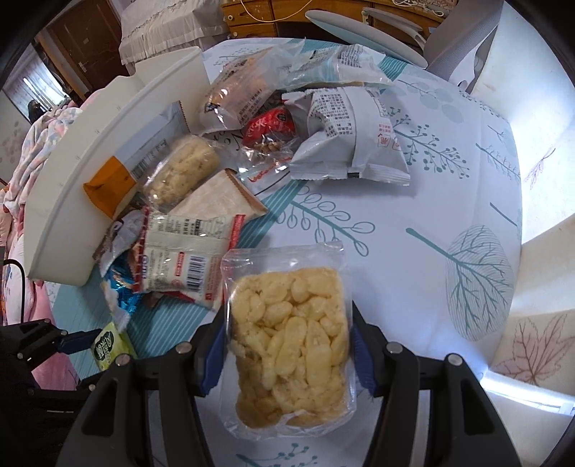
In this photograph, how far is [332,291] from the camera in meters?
0.10

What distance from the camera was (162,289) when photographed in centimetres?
13.8

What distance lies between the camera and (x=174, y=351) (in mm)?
71

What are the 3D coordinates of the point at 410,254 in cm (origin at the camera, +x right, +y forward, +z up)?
(8.9, 14.4, -0.5)

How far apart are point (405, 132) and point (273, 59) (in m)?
0.15

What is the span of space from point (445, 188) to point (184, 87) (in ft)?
0.92

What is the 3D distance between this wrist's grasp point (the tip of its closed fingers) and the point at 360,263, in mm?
58

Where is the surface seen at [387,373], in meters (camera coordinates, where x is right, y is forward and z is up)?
(0.036, 0.064, -0.045)

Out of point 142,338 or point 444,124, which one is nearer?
point 142,338

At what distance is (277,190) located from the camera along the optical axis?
6.87 inches

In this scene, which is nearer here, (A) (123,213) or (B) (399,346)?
(B) (399,346)

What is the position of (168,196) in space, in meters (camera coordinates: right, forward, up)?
(-0.103, 0.164, 0.044)

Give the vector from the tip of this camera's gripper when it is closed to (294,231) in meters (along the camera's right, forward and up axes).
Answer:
(0.003, 0.033, 0.049)

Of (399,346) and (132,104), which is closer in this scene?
(399,346)

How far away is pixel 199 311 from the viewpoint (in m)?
0.15

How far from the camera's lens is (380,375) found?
6.3 centimetres

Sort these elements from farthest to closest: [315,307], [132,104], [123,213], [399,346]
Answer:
1. [123,213]
2. [132,104]
3. [315,307]
4. [399,346]

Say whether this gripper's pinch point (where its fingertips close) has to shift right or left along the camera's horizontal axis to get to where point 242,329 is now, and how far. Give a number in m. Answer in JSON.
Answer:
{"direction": "left", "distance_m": 0.022}

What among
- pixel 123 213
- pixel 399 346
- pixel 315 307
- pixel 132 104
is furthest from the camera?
pixel 123 213

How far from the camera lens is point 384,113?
123 mm

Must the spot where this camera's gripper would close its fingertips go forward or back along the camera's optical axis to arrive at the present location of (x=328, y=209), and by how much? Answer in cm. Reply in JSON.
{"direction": "forward", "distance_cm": 3.4}

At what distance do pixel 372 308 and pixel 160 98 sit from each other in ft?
0.87

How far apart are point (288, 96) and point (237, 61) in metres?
0.08

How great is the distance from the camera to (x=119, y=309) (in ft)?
0.45

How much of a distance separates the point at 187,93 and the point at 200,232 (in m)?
0.17

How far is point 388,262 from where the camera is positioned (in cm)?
14.5

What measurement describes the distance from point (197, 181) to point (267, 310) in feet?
0.43
